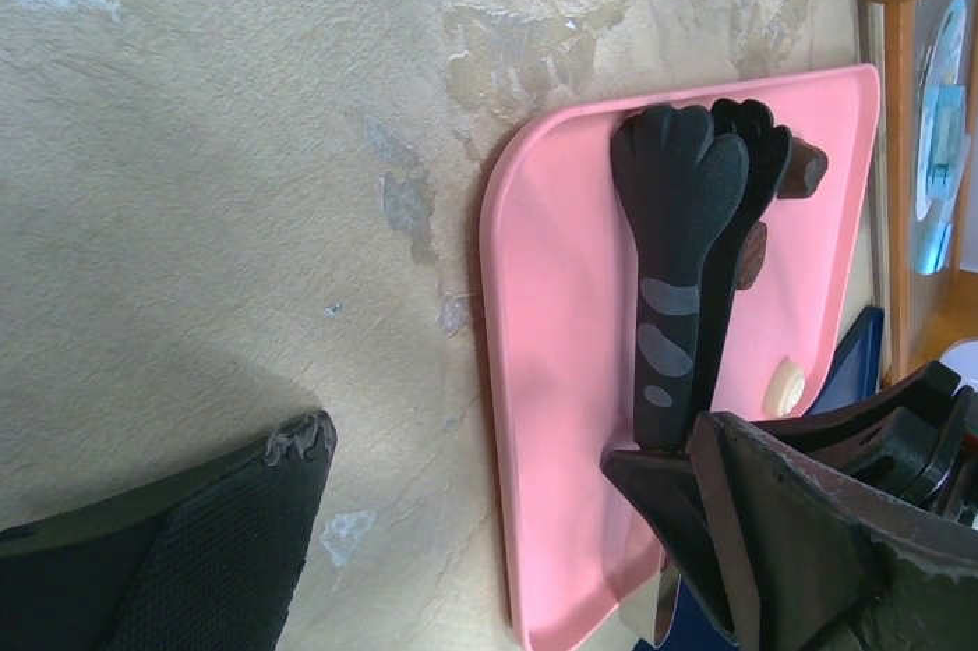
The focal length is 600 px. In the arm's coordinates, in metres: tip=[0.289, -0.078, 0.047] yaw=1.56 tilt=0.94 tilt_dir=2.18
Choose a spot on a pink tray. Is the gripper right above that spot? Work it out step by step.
Pink tray: at (557, 240)
Spot straight below the gripper: (429, 380)
Offset right in the image ≈ 0.050 m
Offset up in the image ≈ 0.035 m
Image right, in the arm's axes = (cos(yaw), sin(yaw)) = (cos(1.56), sin(1.56)) = (0.011, 1.000)
Image up, in the arm's axes = (-sin(yaw), cos(yaw)) = (-1.000, 0.011)
Move = offset right × image right + offset up × image up = 0.050 × (0.011, 1.000) + 0.035 × (-1.000, 0.011) = (-0.034, 0.050) m
Goal = tip + move = (0.289, -0.078) + (-0.034, 0.050) = (0.255, -0.028) m
Length of the move = √((-0.034)² + 0.050²) = 0.060 m
Lined up (within 0.02 m)? 0.060 ≥ 0.02, so no
